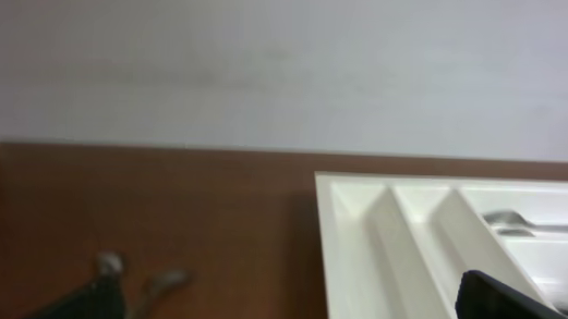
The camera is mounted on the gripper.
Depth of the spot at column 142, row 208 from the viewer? Approximately 0.463 m
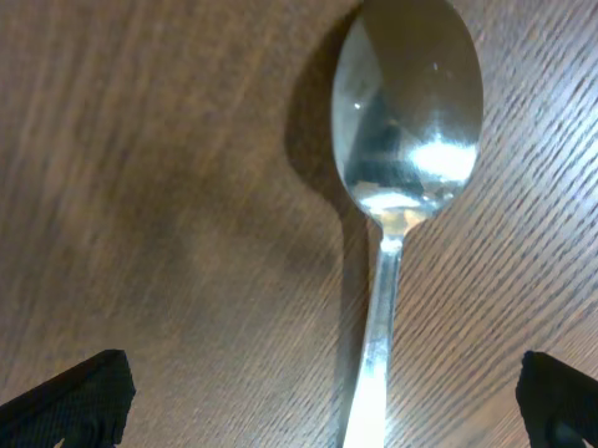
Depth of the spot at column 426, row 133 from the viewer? Approximately 0.108 m
